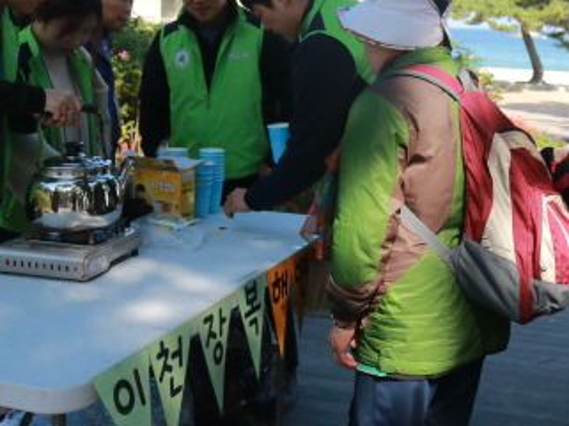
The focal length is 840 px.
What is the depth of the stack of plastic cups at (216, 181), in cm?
327.9
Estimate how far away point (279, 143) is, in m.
3.119
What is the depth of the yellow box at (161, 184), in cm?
303.1
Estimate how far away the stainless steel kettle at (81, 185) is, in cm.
238.5
